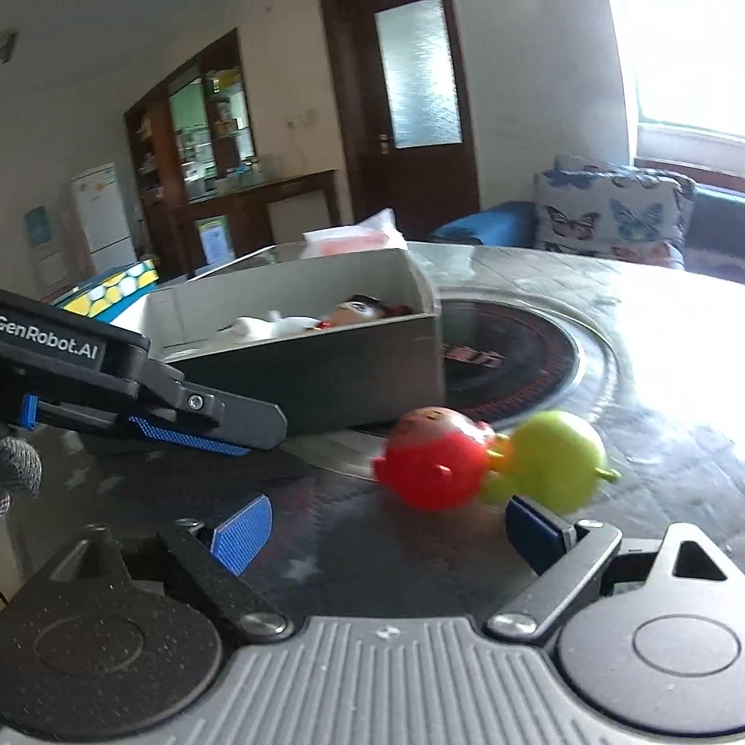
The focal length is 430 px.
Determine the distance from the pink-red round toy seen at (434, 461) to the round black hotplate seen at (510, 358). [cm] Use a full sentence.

The 3D distance between the pink-red round toy seen at (434, 461) and the round black hotplate seen at (510, 358) comes to 18.8 centimeters.

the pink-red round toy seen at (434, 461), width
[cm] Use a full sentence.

The width across the pink-red round toy seen at (434, 461) works out to 4.5 centimeters.

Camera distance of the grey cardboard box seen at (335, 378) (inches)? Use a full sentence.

In this image, the depth of the grey cardboard box seen at (335, 378) is roughly 10.1 inches.

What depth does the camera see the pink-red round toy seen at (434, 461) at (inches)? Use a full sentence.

The pink-red round toy seen at (434, 461) has a depth from the camera of 6.9 inches.

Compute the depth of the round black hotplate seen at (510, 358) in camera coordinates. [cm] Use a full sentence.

The range from the camera to the round black hotplate seen at (510, 358) is 33.4 centimeters.

